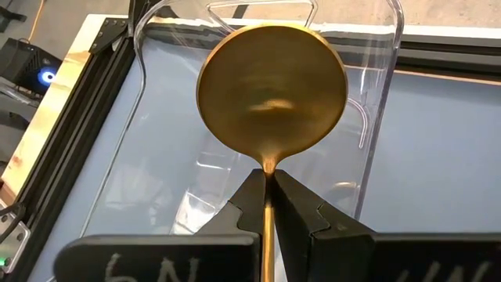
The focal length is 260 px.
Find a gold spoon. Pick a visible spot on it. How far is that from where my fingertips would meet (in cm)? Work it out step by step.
Where the fingertips would meet: pixel (273, 182), depth: about 10.9 cm
Gold spoon: pixel (272, 85), depth: about 10.6 cm
Ahead = object depth - fingertip depth = 10.6 - 10.9 = -0.3 cm
Right of the fingertips: about -0.1 cm
Down from the fingertips: about -4.0 cm
Total distance = sqrt(ahead^2 + right^2 + down^2) = sqrt((-0.3)^2 + (-0.1)^2 + (-4.0)^2) = 4.0 cm
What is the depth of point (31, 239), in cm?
30.7
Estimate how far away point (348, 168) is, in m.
0.20
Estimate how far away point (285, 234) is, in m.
0.08
